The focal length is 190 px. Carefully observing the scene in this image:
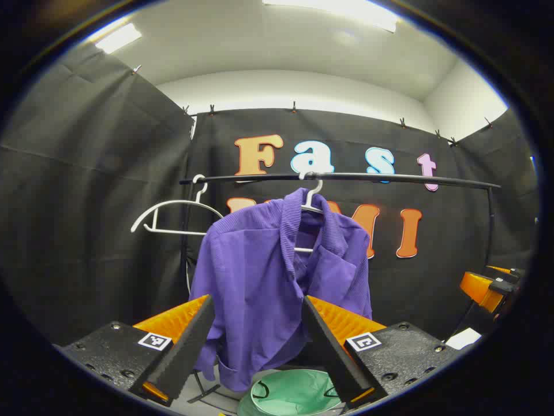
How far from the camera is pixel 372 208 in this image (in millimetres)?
847

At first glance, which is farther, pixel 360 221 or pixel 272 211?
pixel 360 221

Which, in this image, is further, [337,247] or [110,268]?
[110,268]

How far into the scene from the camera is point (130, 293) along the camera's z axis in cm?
53.0

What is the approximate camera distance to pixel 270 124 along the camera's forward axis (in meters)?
1.010

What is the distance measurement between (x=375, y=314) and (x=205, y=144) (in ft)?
5.017

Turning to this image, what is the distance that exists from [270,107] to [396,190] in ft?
3.106

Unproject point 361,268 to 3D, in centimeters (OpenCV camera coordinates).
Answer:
(19.5, 15.5, 36.9)

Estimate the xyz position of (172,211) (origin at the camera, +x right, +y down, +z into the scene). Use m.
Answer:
(-0.556, 0.017, 0.878)

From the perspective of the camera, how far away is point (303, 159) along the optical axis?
36.98 inches

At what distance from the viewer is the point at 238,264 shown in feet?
0.978

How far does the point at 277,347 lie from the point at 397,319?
922 millimetres

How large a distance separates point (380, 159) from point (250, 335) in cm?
105.0

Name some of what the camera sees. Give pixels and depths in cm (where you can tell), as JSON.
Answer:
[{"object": "white hanger", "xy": [309, 208]}, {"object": "hanging purple ribbed shirt", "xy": [268, 277], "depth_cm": 32.4}, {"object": "green hamper", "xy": [291, 392]}]

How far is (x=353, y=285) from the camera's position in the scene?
1.187 ft

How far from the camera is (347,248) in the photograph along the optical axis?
372 millimetres

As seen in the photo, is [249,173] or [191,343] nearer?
[191,343]

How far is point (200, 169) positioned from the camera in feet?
3.295
